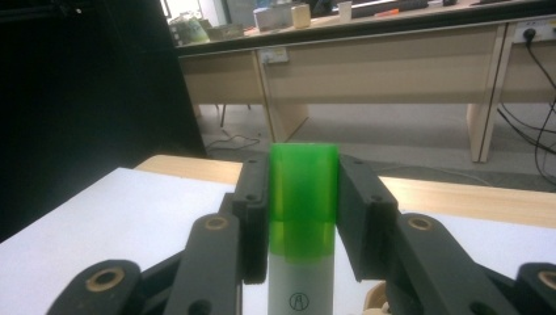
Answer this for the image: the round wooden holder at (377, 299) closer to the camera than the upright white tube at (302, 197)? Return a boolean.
False
